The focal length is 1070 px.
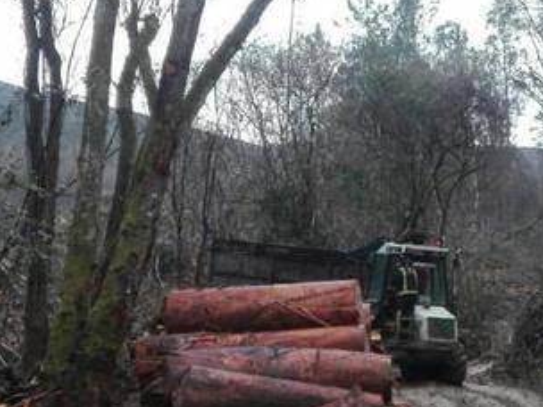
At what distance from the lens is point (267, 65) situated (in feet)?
116

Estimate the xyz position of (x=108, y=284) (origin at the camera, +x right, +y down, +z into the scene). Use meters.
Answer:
(-1.42, 0.73, 9.88)

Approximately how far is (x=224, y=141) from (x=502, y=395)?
56.9 feet

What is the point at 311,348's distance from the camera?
31.0 ft

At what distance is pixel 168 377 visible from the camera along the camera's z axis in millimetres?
8828

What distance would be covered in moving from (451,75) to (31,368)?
26185 millimetres

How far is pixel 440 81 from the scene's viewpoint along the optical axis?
34.8 meters

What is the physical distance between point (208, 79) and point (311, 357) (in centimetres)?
316

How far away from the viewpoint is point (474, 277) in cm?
3129

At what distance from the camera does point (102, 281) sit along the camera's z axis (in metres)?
9.97

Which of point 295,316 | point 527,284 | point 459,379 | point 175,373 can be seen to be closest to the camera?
point 175,373

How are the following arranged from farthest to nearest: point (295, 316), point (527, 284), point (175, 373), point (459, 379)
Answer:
point (527, 284) → point (459, 379) → point (295, 316) → point (175, 373)

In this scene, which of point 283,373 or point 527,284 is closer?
point 283,373

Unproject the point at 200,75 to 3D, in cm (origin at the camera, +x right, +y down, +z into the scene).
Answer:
(-66, -124, 1093)

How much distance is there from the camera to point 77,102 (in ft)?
56.0

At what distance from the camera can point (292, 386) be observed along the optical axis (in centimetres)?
858

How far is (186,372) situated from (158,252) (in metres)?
19.0

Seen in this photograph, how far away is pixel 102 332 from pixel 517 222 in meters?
37.0

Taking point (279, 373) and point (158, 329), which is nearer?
point (279, 373)

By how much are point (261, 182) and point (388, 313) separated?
1508cm

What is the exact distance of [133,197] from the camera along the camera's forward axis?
1012 centimetres

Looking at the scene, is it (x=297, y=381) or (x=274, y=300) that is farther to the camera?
(x=274, y=300)

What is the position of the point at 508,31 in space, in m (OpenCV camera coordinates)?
(7.63, -5.61, 34.49)
